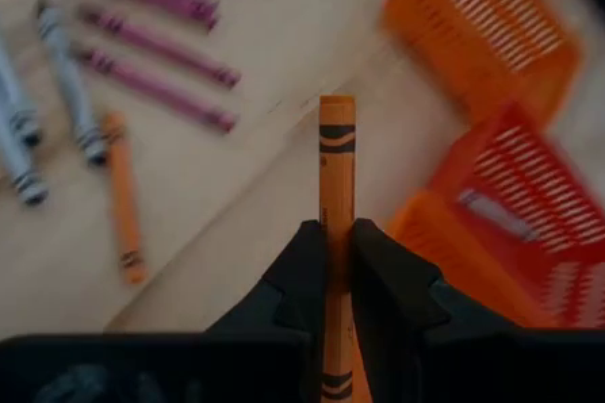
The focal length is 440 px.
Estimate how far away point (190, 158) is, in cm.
23.8
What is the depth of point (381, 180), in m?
0.296
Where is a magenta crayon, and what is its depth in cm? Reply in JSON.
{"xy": [184, 104], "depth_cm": 24.2}
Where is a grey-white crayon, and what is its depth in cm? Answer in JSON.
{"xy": [85, 127], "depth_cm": 21.3}
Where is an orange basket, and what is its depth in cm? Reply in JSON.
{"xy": [509, 39], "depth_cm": 38.4}
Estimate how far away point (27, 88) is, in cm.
21.0
